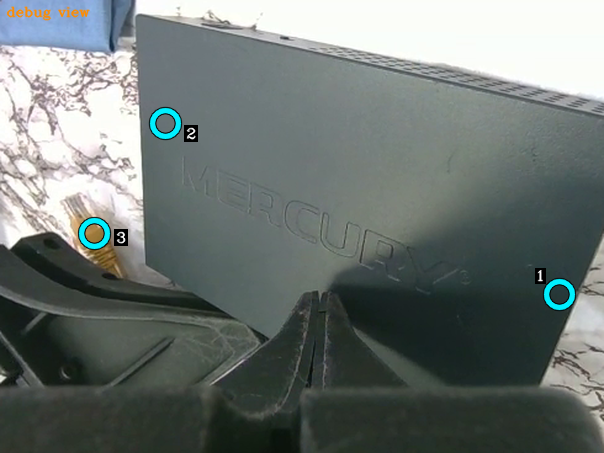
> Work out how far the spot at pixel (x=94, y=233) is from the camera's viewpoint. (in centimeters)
26.9 cm
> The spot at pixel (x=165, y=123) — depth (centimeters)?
17.7 cm
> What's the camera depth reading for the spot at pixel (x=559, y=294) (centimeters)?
10.5 cm
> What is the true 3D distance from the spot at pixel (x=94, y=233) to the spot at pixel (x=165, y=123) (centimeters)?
11.9 cm
